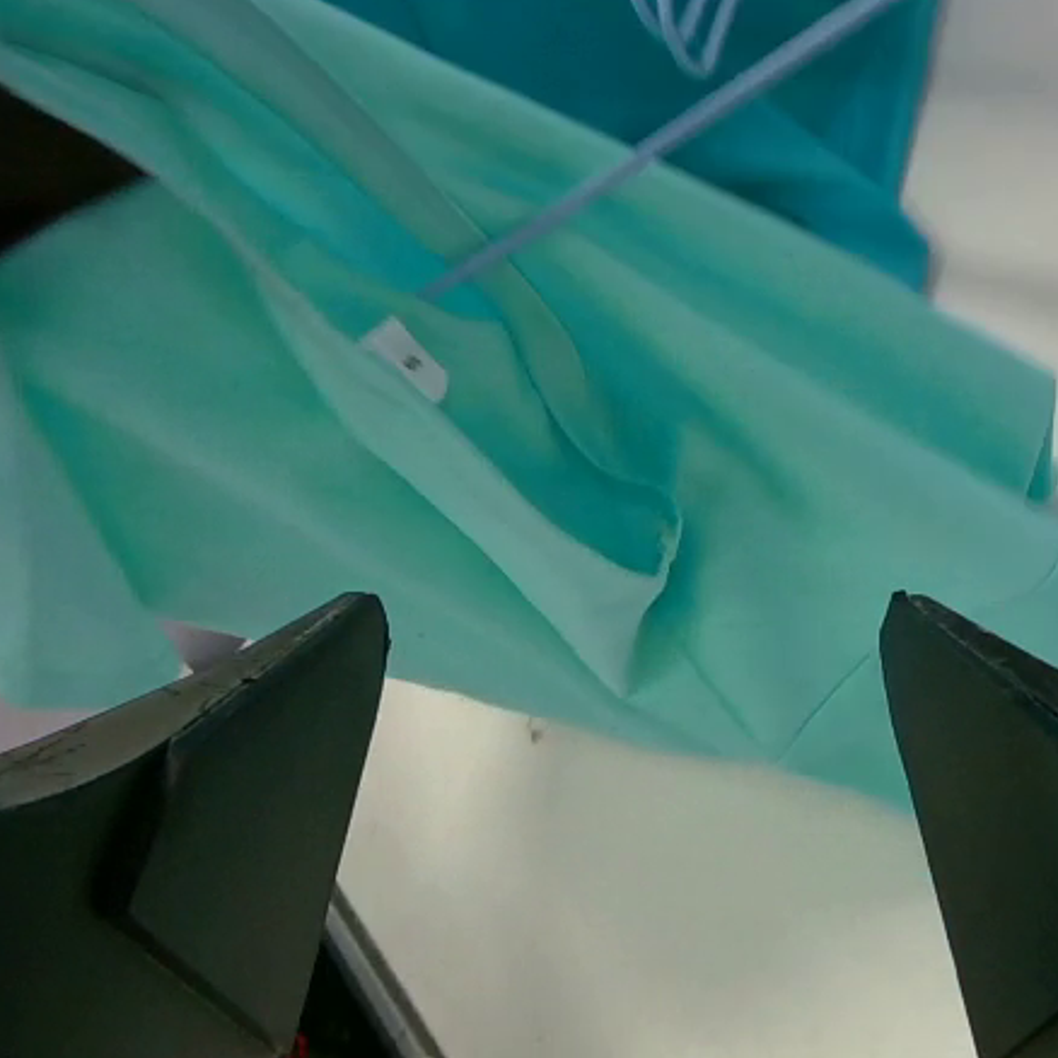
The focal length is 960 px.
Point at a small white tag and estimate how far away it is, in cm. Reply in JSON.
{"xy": [409, 358], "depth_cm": 24.2}
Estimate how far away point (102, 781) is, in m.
0.076
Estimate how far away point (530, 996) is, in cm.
44.3
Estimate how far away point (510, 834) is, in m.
0.496
